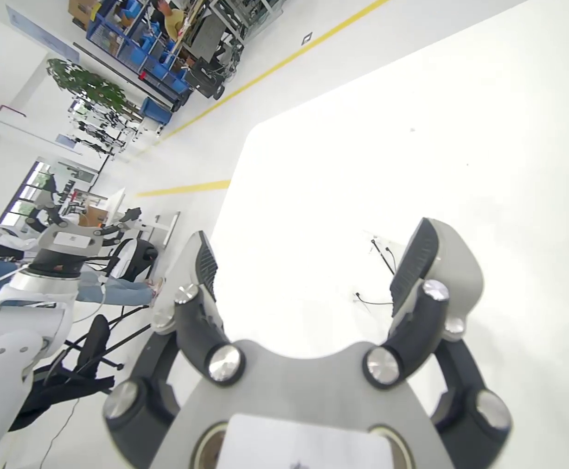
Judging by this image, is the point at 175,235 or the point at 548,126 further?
the point at 175,235

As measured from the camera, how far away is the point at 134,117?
4.632 metres

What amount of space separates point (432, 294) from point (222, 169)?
8.283 ft

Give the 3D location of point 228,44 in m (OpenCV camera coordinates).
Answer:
(-0.876, -3.026, 3.151)

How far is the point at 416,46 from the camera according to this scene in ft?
3.609

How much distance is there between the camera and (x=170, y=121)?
4.706m

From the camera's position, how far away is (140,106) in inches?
175.07

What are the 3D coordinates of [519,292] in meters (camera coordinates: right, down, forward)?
(0.228, 0.056, 0.182)

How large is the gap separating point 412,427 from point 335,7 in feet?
9.513

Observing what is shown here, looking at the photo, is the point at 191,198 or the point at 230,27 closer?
the point at 191,198

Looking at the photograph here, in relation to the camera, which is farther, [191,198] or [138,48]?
[138,48]

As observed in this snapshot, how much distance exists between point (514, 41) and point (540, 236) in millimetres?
280

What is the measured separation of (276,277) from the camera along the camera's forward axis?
408 mm

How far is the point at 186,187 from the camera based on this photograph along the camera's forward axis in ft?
9.582

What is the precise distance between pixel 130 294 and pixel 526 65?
2961 mm

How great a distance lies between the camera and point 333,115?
1.425ft

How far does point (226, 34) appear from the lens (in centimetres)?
316.5
